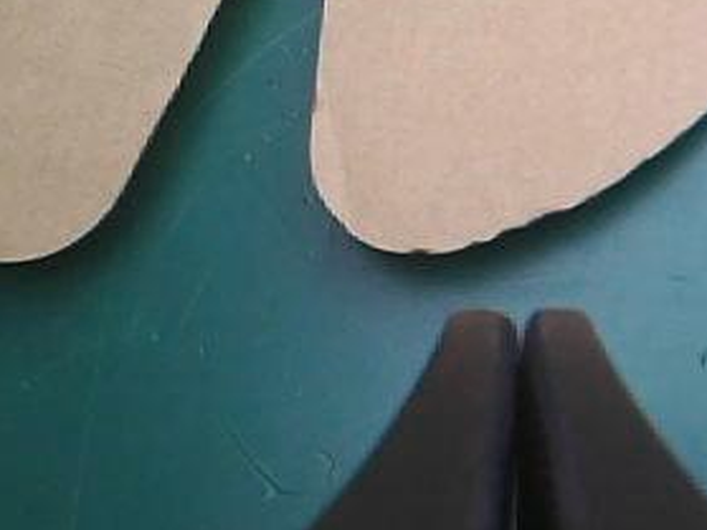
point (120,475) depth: 8.9 inches
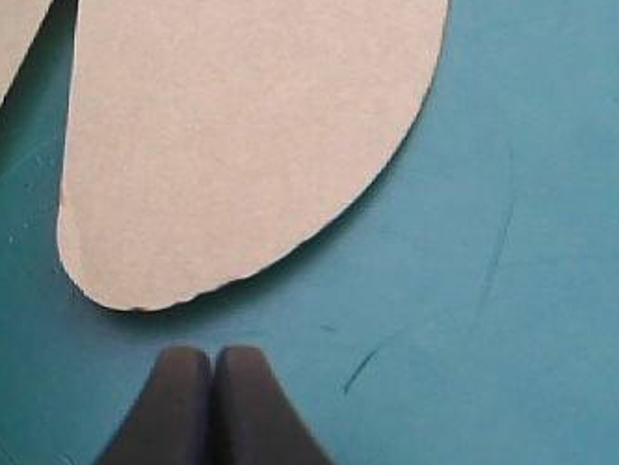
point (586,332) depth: 8.6 inches
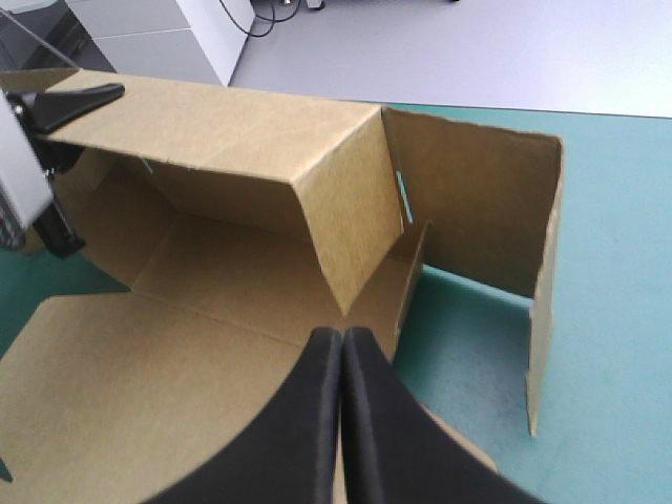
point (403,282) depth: 17.9 inches
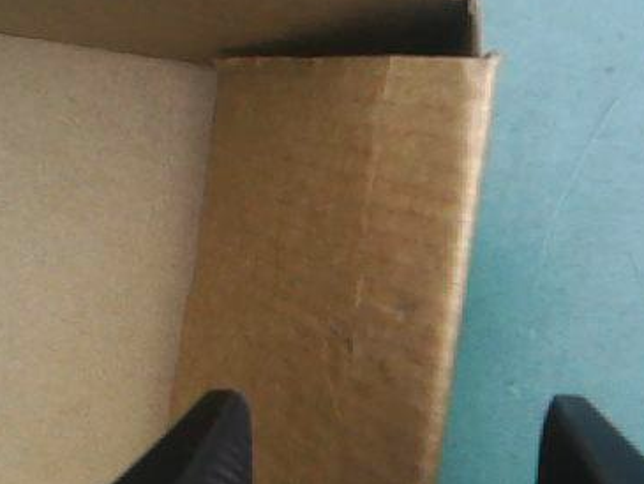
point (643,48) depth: 9.1 inches
